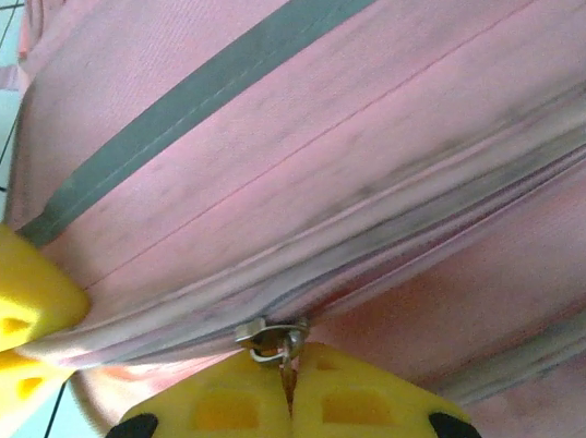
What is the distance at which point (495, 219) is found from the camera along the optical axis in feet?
0.308

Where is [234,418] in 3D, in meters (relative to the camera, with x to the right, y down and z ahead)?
(-0.010, 0.034, 0.072)

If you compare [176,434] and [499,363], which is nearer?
[176,434]

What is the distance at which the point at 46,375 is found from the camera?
0.108 metres

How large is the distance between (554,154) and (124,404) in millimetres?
130

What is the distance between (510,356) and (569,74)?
0.062 metres

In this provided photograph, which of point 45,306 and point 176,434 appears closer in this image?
point 176,434

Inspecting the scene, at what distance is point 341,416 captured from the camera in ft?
0.234

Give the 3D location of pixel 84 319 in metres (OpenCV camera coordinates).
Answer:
(-0.056, 0.027, 0.115)

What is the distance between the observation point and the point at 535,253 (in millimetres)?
95

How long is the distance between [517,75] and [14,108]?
464 mm

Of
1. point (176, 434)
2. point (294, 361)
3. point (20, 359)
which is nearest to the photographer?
point (176, 434)

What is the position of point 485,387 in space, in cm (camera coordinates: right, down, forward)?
(4.3, 3.8, 9.8)

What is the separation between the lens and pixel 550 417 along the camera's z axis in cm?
9.5

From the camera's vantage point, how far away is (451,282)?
0.099 meters

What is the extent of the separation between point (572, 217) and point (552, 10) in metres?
0.044

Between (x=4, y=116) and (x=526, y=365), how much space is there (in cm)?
48.9

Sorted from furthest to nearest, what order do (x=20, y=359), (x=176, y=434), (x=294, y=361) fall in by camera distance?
1. (x=20, y=359)
2. (x=294, y=361)
3. (x=176, y=434)

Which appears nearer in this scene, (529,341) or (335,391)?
(335,391)

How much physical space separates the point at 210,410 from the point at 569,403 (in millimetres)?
77

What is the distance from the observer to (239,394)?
7.1 cm

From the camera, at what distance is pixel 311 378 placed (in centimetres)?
7.4

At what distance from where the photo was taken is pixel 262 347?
8.5 cm
